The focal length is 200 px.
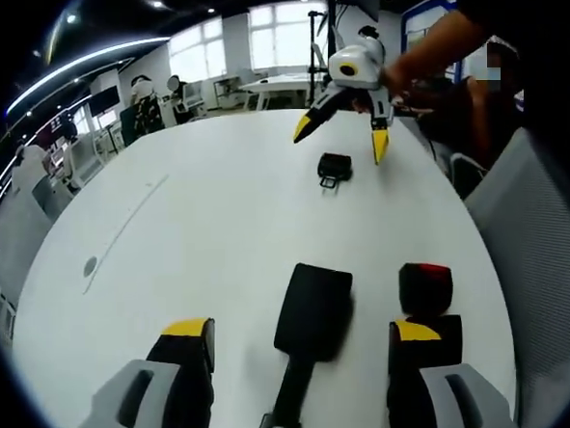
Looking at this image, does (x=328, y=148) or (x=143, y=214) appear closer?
(x=143, y=214)

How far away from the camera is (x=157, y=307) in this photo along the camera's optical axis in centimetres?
17.1

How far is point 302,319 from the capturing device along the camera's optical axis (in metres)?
0.132

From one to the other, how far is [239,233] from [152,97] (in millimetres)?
2907

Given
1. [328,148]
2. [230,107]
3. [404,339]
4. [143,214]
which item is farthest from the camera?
[230,107]

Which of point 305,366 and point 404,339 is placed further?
point 305,366

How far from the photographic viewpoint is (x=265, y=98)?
1.794 m

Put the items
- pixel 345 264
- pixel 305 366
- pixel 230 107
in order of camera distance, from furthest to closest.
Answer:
pixel 230 107 > pixel 345 264 > pixel 305 366

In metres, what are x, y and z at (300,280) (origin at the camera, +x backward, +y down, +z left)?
(-0.153, 0.052, -0.012)

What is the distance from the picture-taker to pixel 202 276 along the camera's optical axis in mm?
199

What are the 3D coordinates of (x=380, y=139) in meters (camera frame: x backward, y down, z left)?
(-0.237, -0.101, -0.125)

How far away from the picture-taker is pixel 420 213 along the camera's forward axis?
231 mm

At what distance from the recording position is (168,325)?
0.515ft

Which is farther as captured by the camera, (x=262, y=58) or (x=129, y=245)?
(x=262, y=58)

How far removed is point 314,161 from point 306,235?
0.173 metres

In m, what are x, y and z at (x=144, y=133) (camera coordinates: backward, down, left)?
(-1.993, -1.037, 1.799)

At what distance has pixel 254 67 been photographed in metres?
3.045

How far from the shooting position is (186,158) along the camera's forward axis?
437mm

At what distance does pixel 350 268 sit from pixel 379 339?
0.251ft

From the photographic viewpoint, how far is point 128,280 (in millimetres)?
198

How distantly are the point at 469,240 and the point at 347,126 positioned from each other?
0.404 m

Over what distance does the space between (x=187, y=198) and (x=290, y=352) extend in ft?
0.923

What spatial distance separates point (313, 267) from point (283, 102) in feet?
8.119
